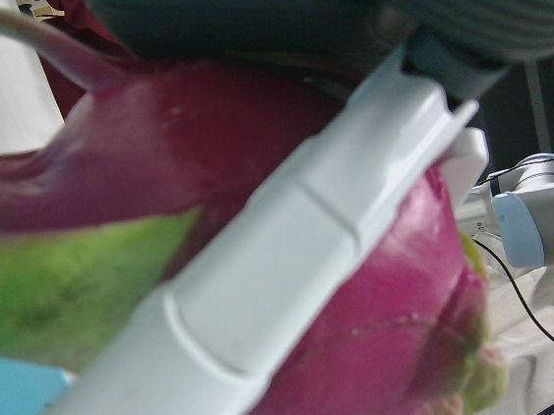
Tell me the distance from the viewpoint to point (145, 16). 9.3 centimetres, roughly.
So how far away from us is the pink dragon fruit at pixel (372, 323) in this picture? 9.0 centimetres.
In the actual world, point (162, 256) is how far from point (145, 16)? Approximately 5.0 centimetres.
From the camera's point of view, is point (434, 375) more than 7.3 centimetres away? Yes
